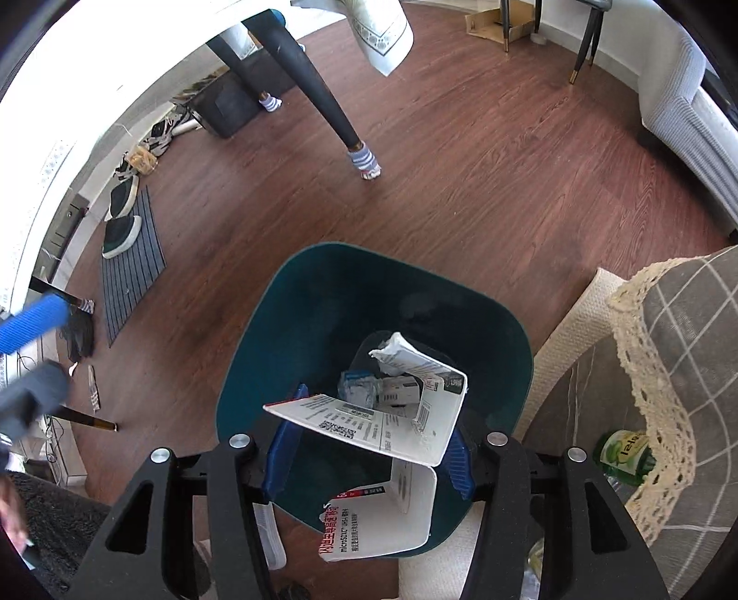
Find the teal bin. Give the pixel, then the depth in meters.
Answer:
(502, 333), 0.211 meters

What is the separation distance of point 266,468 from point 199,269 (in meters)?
0.71

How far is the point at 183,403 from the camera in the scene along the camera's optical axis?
0.55 m

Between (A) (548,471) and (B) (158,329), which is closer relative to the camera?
(A) (548,471)

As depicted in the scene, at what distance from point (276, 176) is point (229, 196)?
154 millimetres

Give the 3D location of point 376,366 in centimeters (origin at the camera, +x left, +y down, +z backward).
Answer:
(-1.4, 9.4, -47.5)

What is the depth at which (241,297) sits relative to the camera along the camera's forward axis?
0.58 m

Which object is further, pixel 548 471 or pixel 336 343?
pixel 336 343

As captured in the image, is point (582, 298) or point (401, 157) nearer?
point (582, 298)

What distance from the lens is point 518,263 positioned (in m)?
0.48

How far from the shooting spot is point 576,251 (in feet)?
1.49

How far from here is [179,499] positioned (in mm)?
54

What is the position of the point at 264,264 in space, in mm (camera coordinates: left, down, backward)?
(227, -102, -586)

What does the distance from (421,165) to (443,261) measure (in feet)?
0.81

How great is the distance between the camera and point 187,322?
598 mm

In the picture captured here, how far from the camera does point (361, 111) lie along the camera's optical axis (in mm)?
661

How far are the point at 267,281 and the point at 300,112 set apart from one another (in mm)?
580

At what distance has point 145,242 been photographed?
28.68 inches
